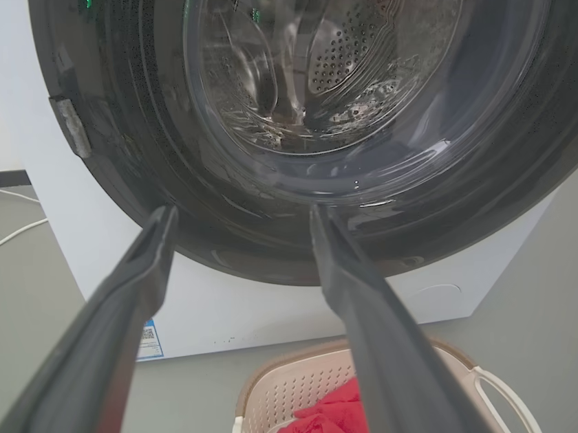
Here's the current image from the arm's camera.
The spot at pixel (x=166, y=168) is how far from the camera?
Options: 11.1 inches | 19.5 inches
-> 11.1 inches
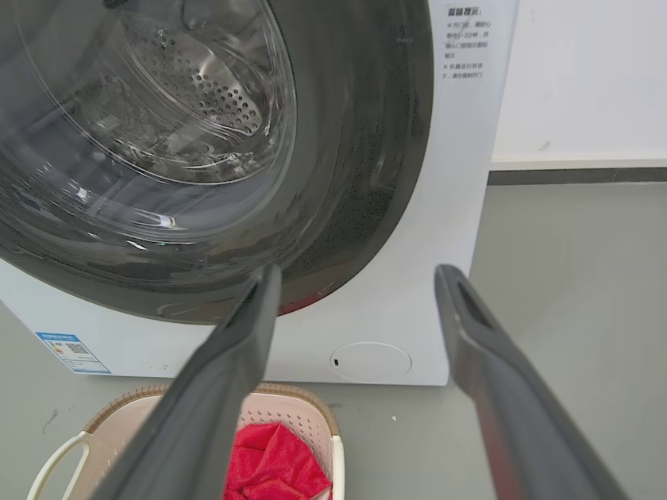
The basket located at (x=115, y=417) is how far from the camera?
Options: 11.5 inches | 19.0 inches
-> 19.0 inches
